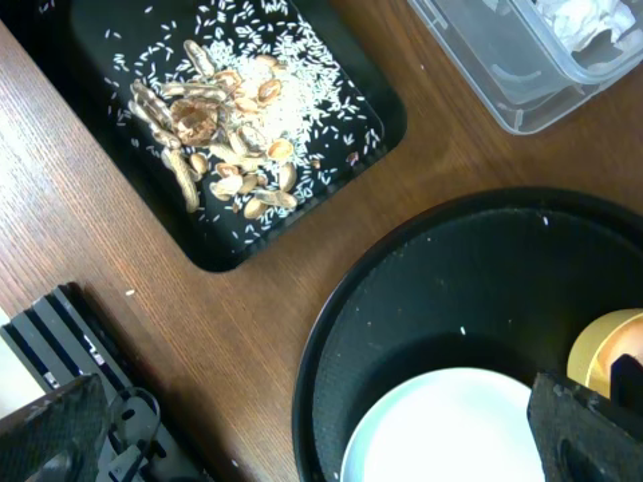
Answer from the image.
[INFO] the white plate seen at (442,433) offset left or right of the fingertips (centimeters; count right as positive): 9.9
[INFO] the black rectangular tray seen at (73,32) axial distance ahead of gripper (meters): 0.305
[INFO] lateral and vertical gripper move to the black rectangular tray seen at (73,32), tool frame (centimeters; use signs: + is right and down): -19.6, -7.1
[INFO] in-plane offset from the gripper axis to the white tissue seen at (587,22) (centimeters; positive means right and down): 19.6, -7.9
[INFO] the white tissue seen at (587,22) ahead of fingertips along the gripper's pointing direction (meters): 0.287
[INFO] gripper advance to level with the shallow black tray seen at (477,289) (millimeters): 231
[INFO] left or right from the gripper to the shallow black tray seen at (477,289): right
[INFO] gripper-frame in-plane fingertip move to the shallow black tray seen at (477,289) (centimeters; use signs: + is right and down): 12.6, 11.8
